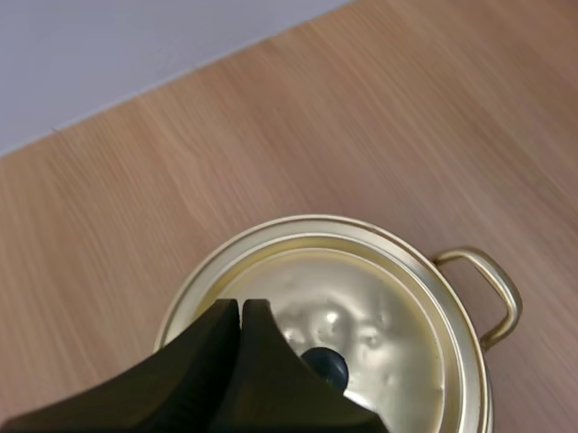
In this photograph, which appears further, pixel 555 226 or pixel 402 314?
pixel 555 226

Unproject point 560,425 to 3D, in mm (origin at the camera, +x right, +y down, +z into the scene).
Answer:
(177, 137, 261)

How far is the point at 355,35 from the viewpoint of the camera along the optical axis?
0.388 metres

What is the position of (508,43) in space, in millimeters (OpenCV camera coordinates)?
(211, -166, 380)

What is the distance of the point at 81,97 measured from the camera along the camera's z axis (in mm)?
339

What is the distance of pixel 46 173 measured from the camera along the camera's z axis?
0.339 meters

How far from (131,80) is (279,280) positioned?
0.792ft

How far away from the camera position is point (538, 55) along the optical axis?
14.71 inches

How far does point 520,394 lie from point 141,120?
14.42 inches

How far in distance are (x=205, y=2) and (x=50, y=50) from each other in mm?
125

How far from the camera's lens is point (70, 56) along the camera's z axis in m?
0.303

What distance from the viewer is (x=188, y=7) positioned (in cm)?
32.0

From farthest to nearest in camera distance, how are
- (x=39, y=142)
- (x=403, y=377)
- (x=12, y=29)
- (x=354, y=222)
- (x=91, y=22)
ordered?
(x=39, y=142), (x=91, y=22), (x=12, y=29), (x=354, y=222), (x=403, y=377)

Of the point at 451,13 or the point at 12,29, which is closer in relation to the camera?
the point at 12,29

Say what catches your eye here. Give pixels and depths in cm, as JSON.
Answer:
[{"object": "knob", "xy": [328, 363], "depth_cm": 19.4}, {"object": "lid", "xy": [380, 340], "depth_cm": 21.5}]

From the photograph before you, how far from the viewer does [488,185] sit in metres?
0.325

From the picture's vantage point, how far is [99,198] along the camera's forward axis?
1.080ft

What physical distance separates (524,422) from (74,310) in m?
0.324
